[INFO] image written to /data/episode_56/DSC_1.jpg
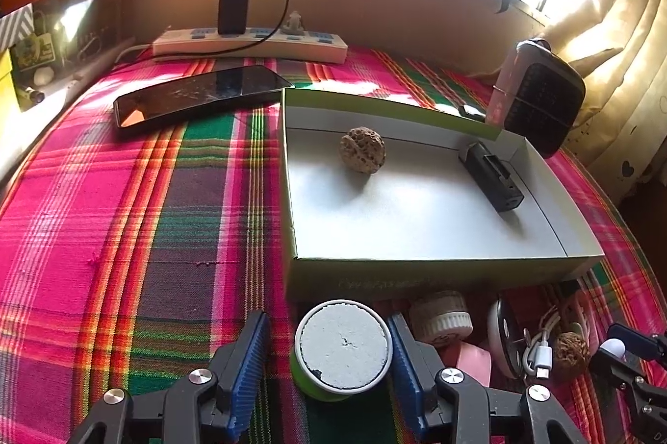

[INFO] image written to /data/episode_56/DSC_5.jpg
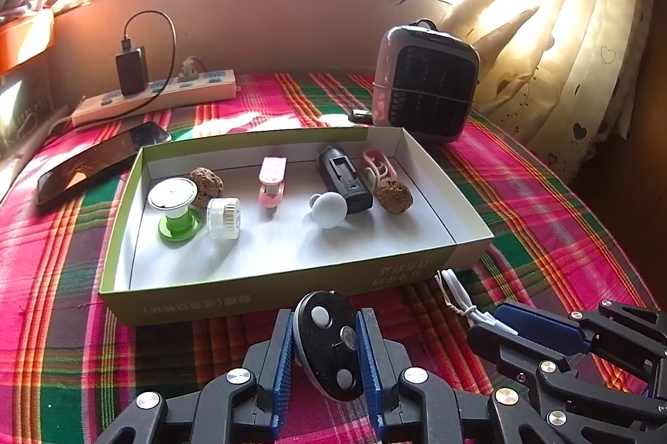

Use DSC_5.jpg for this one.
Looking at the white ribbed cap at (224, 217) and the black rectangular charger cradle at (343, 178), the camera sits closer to the white ribbed cap.
